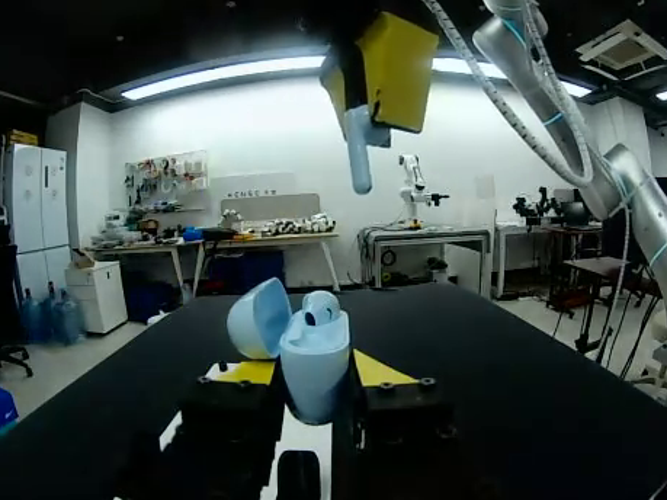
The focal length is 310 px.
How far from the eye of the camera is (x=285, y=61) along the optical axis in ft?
8.44

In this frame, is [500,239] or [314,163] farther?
[314,163]

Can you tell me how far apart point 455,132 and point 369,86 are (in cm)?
346.2

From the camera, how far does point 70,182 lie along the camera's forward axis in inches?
96.20

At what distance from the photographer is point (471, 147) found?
3043mm

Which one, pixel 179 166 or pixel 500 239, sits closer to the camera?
pixel 500 239

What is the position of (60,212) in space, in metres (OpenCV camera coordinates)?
(-2.949, -0.368, 2.320)

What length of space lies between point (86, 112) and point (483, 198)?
178.67 inches

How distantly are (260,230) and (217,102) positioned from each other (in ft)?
5.31

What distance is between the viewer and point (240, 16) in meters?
2.45

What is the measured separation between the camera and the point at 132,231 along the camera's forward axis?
2.81 meters

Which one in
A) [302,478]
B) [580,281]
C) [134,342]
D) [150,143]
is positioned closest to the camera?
[302,478]

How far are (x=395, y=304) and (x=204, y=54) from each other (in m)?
3.24

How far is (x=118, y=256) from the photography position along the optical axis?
2885 millimetres

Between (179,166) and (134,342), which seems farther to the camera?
(179,166)

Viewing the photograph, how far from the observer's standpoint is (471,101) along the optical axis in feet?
9.90

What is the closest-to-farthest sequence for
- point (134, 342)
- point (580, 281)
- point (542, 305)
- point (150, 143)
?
point (134, 342) < point (542, 305) < point (580, 281) < point (150, 143)

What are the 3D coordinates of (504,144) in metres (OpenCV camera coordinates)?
(2.027, -1.210, 3.046)

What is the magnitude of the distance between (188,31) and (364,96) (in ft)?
11.94

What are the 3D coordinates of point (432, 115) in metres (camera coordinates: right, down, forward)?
(1.101, -1.465, 3.024)

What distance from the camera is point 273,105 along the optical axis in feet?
10.01

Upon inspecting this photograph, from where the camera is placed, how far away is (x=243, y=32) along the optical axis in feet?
8.32

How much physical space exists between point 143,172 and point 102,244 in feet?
3.32
